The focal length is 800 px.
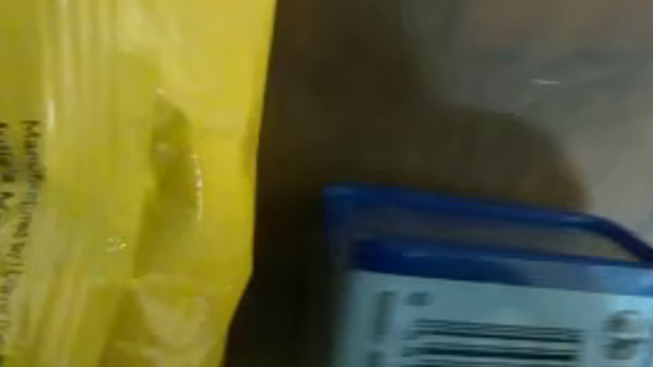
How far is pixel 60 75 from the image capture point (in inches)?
2.86

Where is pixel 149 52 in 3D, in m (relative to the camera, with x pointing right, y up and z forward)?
(-0.016, 0.012, 0.074)

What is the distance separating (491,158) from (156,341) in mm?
48

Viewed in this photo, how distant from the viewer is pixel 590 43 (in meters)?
0.100

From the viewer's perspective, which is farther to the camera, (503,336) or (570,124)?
(570,124)

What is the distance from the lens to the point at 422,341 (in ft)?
0.257

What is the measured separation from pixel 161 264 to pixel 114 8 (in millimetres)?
24

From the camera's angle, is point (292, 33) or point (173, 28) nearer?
point (173, 28)

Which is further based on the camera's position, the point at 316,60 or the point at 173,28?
the point at 316,60

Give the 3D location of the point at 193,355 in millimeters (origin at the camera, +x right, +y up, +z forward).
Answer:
(-13, -17, 81)

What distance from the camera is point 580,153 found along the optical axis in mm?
103

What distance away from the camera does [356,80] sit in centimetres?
9.8

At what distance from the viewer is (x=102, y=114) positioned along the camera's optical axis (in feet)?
0.243

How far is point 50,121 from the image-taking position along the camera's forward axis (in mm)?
73

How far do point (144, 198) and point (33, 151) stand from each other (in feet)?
0.034

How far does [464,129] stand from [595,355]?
1.32 inches

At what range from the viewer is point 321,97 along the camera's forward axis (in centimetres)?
9.8

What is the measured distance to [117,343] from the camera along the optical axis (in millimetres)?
80

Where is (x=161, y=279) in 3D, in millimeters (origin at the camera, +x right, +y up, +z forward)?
(-16, -9, 79)

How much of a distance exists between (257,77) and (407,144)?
0.027 m
